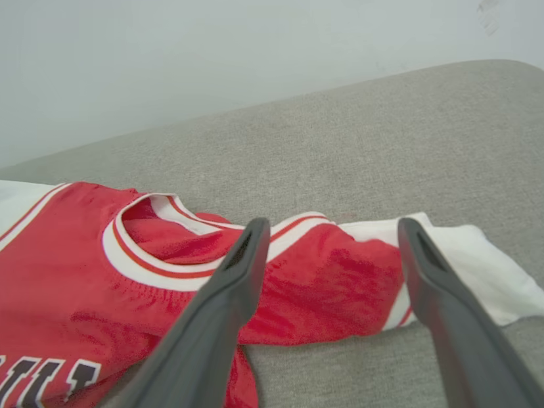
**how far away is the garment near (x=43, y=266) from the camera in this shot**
24.7 centimetres

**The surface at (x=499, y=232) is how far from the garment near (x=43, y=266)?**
31.9 centimetres

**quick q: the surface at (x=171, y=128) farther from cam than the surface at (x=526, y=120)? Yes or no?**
Yes

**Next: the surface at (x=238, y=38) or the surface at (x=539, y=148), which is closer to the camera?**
The surface at (x=539, y=148)

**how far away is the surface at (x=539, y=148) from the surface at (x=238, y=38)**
49.5 centimetres

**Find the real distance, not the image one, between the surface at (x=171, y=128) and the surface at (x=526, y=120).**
42.6 centimetres

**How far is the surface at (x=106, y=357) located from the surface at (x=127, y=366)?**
1.4 centimetres

